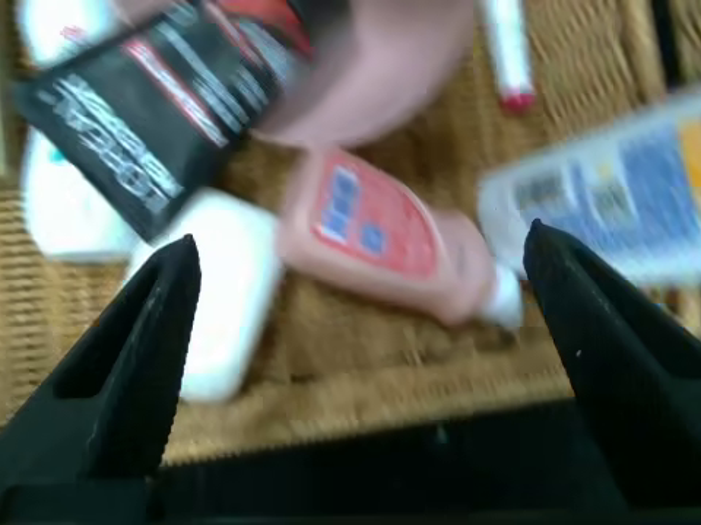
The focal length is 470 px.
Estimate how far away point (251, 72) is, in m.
0.186
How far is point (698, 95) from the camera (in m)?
0.142
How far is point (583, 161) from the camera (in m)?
0.174
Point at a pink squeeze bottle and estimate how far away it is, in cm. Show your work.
Location: (396, 250)
Endpoints: (384, 301), (425, 204)
Size in the image = √((425 − 384)² + (301 − 204)²) = 105 px
Actual size ≈ 4.4 cm
Depth = focal length × actual size / size in the image = 470 × 4.4 / 105 = 19.7 cm
